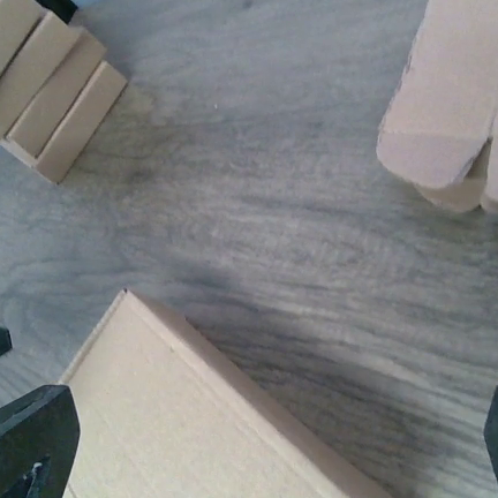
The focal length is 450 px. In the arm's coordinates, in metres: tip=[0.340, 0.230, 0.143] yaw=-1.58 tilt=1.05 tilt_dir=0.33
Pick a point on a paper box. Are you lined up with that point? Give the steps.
Paper box: pixel (12, 15)
Going straight down, the gripper lands at: (433, 462)
Error right in the image ≈ -0.266 m
Error up in the image ≈ 0.352 m
Image right, in the arm's axes = (cos(yaw), sin(yaw)) = (cos(-1.58), sin(-1.58)) = (-0.009, -1.000)
Image up, in the arm's axes = (-sin(yaw), cos(yaw)) = (1.000, -0.009)
Move = error right × image right + error up × image up = -0.266 × (-0.009, -1.000) + 0.352 × (1.000, -0.009) = (0.354, 0.263) m
Target = tip + move = (0.340, 0.230) + (0.354, 0.263) = (0.694, 0.493) m
Distance to move = √(0.354² + 0.263²) = 0.441 m
Lined up (within 0.02 m)? 0.441 ≥ 0.02, so no
